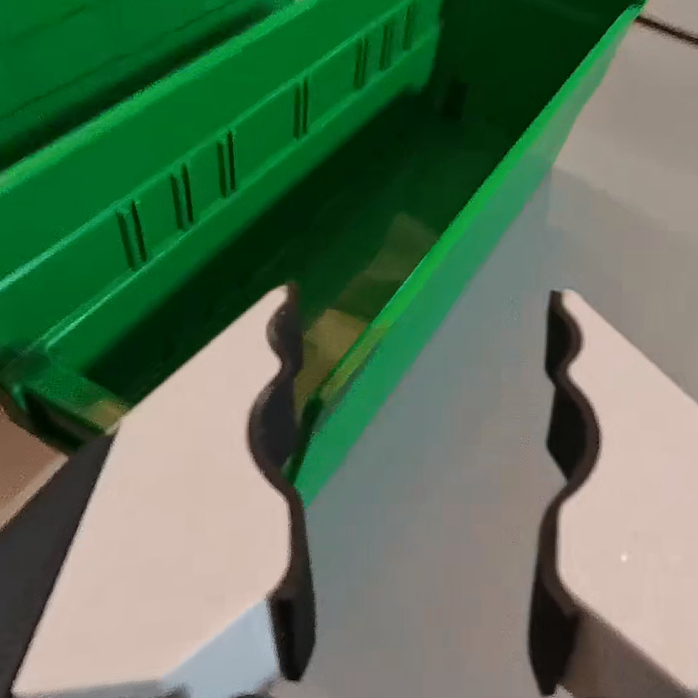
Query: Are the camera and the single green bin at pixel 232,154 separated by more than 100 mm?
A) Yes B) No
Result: A
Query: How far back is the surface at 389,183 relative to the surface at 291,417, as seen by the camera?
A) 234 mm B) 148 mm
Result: A
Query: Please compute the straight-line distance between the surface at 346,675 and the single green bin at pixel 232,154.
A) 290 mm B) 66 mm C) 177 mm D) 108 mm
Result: C
